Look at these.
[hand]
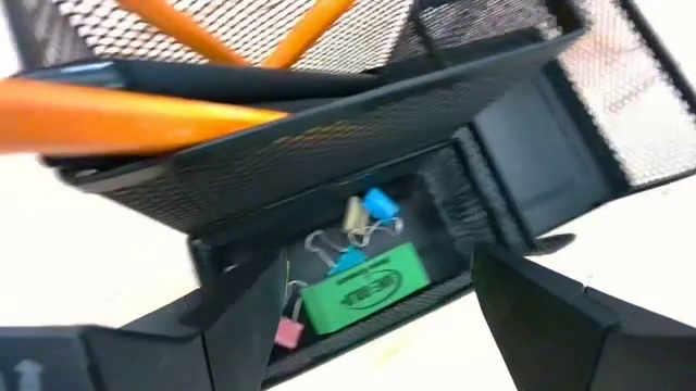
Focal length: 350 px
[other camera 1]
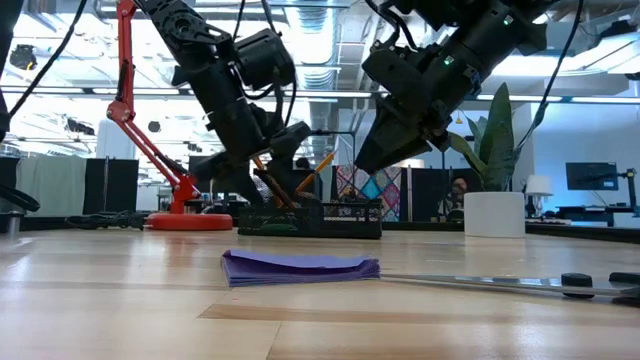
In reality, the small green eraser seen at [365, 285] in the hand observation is two centimetres wide.
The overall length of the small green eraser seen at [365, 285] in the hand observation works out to five centimetres.
